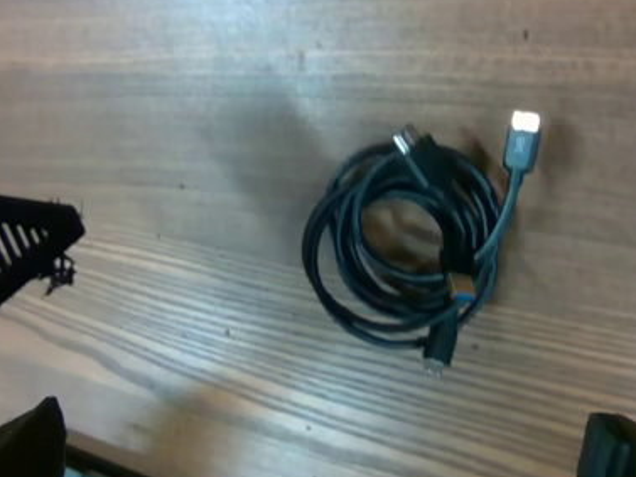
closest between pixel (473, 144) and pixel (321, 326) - Pixel (473, 144).
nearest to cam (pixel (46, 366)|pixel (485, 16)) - Pixel (485, 16).
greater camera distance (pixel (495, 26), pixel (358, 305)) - Pixel (358, 305).
